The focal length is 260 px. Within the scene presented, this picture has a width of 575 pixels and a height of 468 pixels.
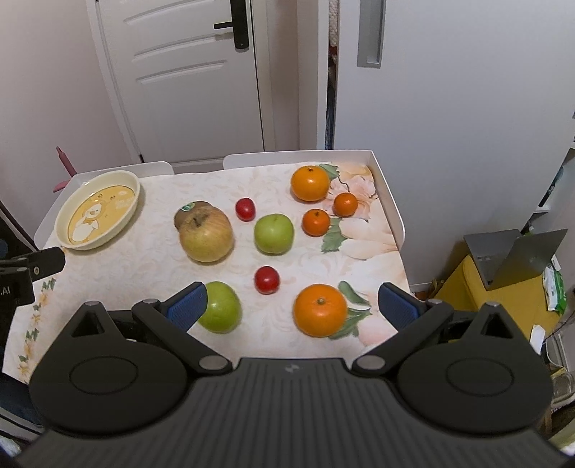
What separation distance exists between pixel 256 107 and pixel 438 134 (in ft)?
3.15

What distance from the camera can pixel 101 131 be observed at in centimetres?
107.4

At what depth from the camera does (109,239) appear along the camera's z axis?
0.36 metres

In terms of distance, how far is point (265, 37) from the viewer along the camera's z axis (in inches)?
38.57

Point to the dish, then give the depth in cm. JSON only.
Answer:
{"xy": [98, 214], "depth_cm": 41.5}

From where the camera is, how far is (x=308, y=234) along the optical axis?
37.8 centimetres

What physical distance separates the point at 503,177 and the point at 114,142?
1.75 metres

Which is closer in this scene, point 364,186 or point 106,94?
point 364,186

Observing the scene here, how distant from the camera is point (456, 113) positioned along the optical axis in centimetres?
47.5

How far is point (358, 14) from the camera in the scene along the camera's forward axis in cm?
33.7

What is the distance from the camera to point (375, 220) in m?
0.39

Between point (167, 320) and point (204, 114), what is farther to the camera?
point (204, 114)

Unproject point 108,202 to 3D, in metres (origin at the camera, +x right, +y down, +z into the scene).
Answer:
(-0.356, -0.037, 0.438)

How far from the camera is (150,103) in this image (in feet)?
3.85

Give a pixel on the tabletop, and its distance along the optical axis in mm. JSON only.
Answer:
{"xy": [150, 265], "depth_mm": 344}

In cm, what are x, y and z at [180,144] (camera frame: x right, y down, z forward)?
(-61.8, -42.9, 138.2)

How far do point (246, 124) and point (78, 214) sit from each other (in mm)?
1044

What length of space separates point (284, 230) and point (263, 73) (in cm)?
105.2

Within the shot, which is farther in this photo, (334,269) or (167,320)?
(334,269)
